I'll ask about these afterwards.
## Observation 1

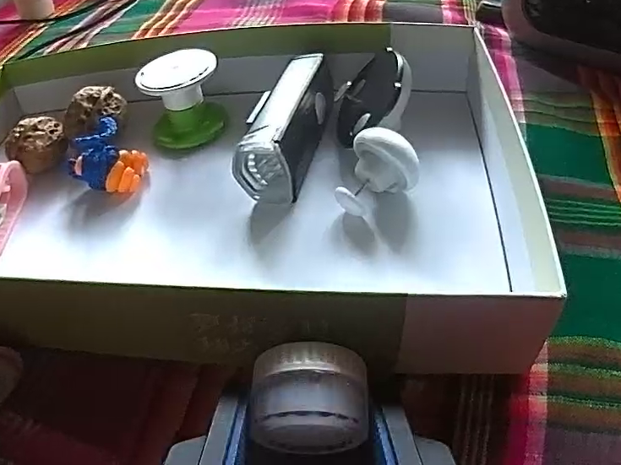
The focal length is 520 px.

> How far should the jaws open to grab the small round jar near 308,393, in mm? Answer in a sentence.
The width across the small round jar near 308,393 works out to 27 mm.
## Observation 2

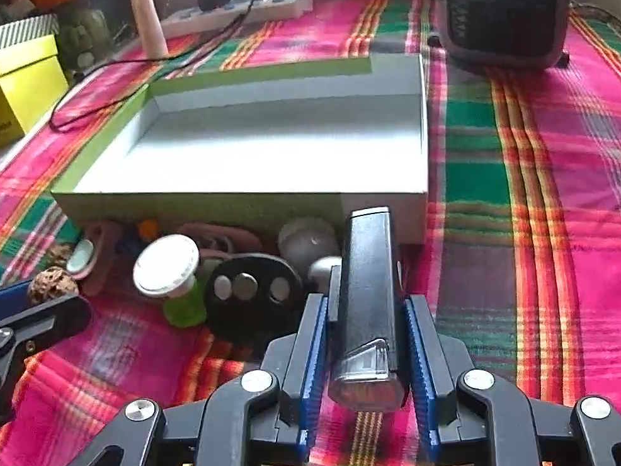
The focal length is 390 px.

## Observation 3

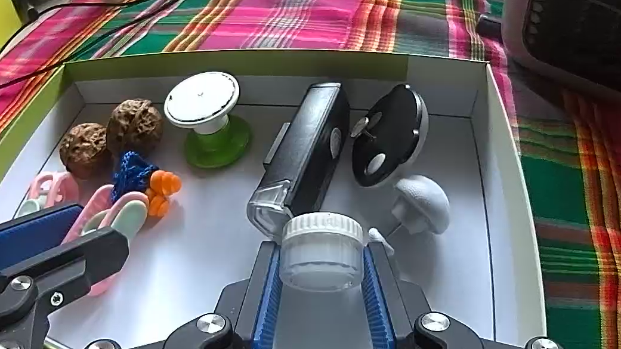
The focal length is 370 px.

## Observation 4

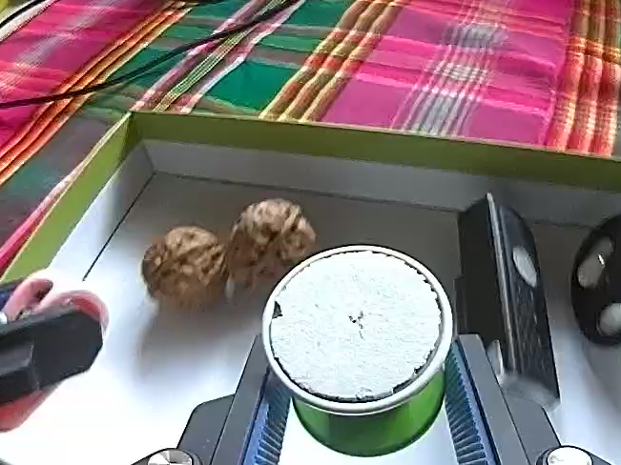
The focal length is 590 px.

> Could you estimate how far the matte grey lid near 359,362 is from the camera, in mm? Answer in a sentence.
The depth of the matte grey lid near 359,362 is 97 mm.
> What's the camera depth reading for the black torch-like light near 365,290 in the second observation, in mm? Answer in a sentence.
Along the camera's viewing axis, the black torch-like light near 365,290 in the second observation is 111 mm out.
